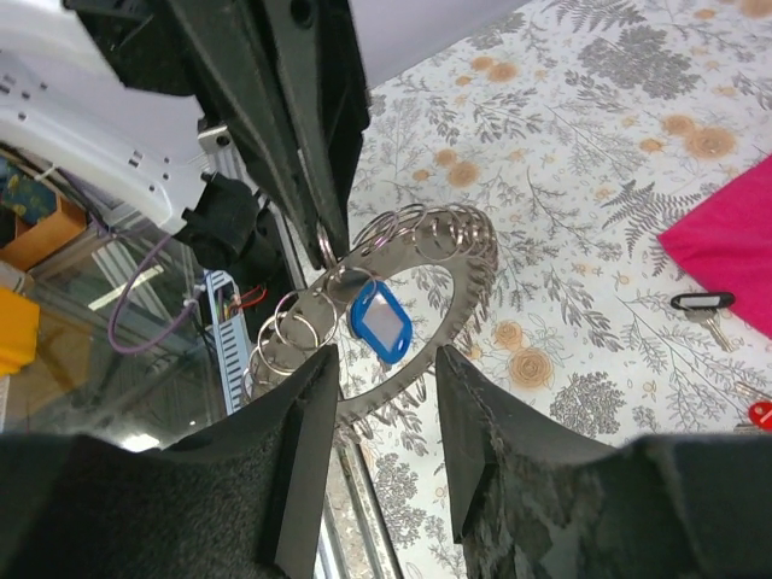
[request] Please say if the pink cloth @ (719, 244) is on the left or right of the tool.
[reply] Right.
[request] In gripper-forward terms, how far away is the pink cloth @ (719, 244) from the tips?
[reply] Around 22.3cm.
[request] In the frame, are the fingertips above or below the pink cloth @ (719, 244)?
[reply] Below.
